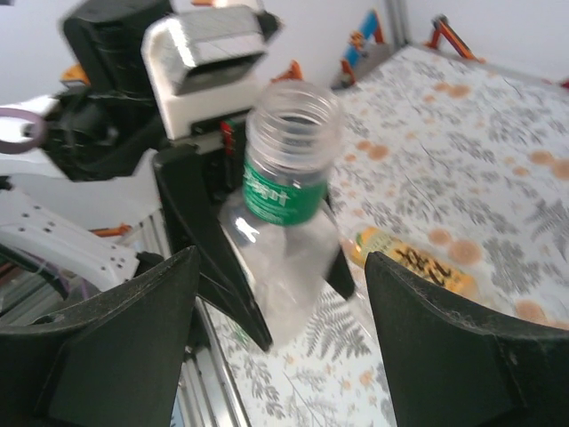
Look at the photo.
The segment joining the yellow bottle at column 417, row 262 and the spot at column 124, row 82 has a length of 382 mm.
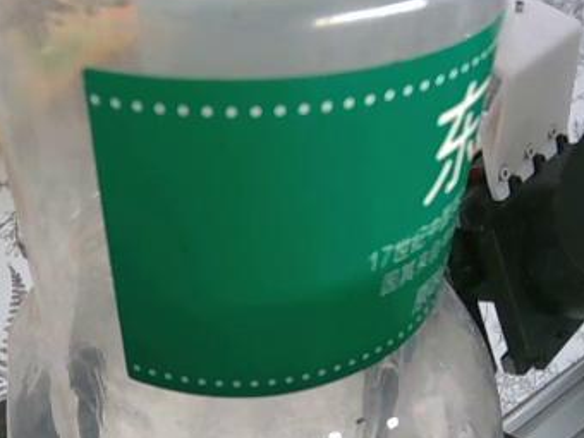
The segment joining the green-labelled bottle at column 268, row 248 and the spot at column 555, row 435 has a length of 441 mm.
